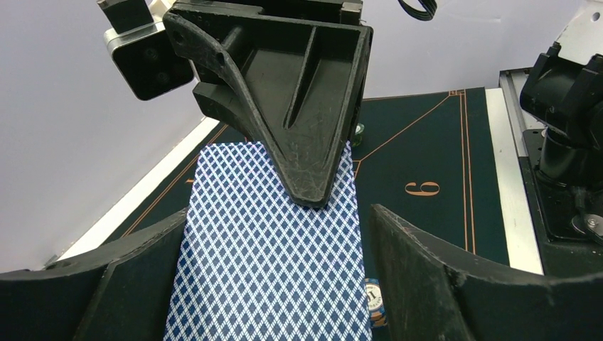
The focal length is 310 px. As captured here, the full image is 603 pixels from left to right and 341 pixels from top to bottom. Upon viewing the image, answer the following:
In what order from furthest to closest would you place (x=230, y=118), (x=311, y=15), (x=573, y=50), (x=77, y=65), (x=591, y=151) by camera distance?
1. (x=77, y=65)
2. (x=591, y=151)
3. (x=573, y=50)
4. (x=230, y=118)
5. (x=311, y=15)

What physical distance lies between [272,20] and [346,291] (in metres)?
0.12

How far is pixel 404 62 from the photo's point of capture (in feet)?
2.04

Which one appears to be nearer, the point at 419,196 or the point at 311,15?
the point at 311,15

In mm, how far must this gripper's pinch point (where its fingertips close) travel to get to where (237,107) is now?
66

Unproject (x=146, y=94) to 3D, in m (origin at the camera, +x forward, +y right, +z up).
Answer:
(0.207, -0.103, 0.054)

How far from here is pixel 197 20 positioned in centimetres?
14.8

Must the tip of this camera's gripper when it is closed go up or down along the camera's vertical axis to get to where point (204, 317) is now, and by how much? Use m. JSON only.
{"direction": "down", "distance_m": 0.028}

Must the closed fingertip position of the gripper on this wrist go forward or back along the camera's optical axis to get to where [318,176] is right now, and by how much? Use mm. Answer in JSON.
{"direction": "back", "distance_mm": 38}

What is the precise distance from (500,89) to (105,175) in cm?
79.3

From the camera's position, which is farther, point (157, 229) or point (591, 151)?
point (591, 151)

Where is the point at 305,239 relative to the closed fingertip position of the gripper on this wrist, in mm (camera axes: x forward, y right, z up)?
(-43, 7, -6)

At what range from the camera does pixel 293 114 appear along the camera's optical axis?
0.13 meters

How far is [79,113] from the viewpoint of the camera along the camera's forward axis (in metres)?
0.59

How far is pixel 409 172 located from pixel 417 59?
28.8 cm

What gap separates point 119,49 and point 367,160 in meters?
0.39

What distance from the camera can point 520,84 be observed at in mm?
545

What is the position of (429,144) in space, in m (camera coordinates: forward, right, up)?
(0.486, 0.206, 0.047)

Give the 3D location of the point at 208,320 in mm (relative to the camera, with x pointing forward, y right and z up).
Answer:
(95, -28, -45)

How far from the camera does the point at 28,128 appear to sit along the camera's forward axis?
0.52 meters

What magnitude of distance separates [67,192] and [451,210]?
0.66m

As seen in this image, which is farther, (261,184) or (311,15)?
(311,15)

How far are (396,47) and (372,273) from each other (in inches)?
18.29

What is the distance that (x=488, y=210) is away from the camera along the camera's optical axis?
0.36 metres

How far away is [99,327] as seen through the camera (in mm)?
69

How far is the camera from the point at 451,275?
0.07m

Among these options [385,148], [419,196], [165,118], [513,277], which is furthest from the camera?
[165,118]
